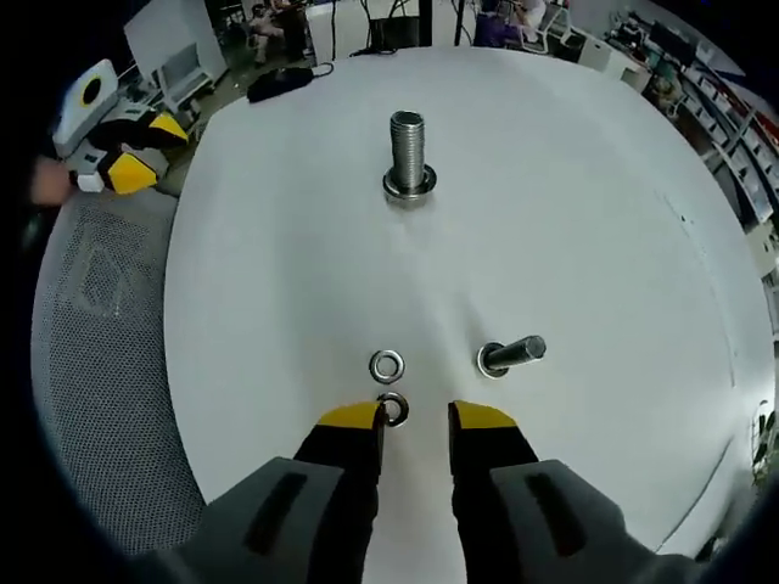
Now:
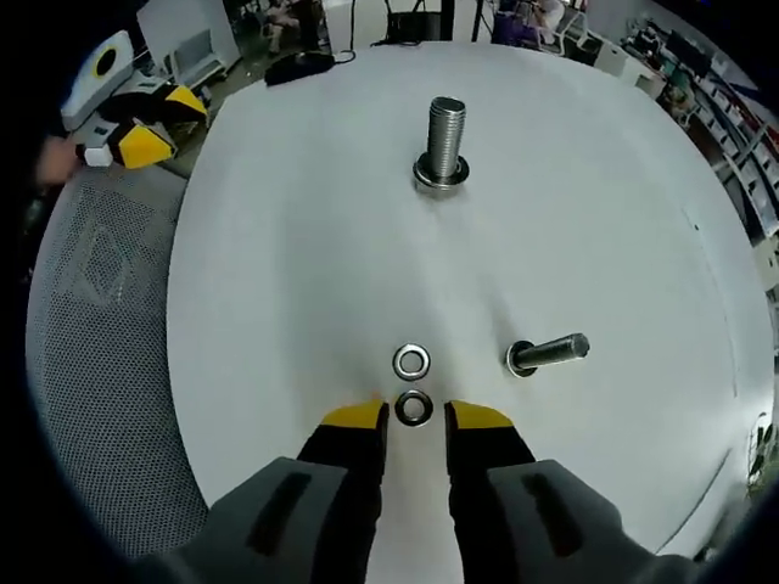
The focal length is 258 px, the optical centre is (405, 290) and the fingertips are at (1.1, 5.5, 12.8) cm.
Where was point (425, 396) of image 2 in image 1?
[401, 398]
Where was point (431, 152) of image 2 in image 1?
[397, 165]
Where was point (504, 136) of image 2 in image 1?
[476, 141]
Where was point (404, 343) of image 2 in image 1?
[380, 349]
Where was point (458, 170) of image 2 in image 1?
[425, 180]
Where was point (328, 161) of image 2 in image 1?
[305, 176]
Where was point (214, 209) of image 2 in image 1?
[204, 226]
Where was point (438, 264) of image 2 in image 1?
[409, 272]
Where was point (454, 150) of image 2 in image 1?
[419, 161]
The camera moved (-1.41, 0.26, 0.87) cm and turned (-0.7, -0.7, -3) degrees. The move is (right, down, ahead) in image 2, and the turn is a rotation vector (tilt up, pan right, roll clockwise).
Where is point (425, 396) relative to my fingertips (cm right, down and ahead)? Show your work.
Match in image 1: (401, 398)
Lens distortion: too large to triangulate
Estimated depth: about 12.7 cm
Right of the camera: about 1.0 cm
Down from the camera: about 5.5 cm
Offset = (right, down, depth) - fingertips = (1.0, 5.5, 12.7) - (1.1, 5.5, 12.8) = (-0.1, 0.0, -0.1) cm
Would the fingertips close on that exact spot? yes
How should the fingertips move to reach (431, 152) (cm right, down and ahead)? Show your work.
Match in image 1: (397, 165)
Lens distortion: too large to triangulate
Estimated depth: about 14.0 cm
Right of the camera: about 1.6 cm
Down from the camera: about -8.4 cm
Offset = (right, down, depth) - fingertips = (1.6, -8.4, 14.0) - (1.1, 5.5, 12.8) = (0.5, -13.9, 1.2) cm
Would the fingertips close on that exact spot? no
